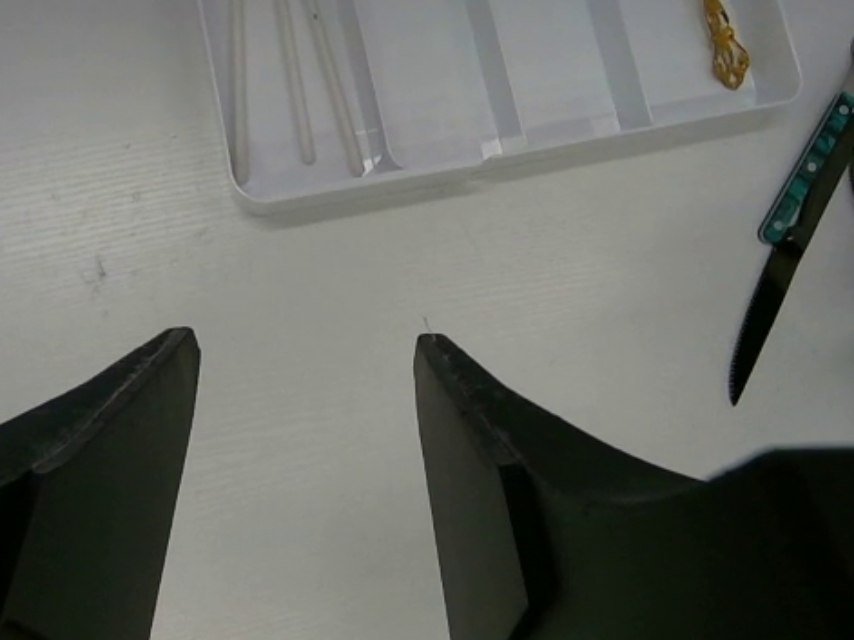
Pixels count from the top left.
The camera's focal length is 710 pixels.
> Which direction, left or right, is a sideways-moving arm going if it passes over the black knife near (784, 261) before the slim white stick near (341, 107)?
left
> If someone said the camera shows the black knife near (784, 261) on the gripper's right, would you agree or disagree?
agree
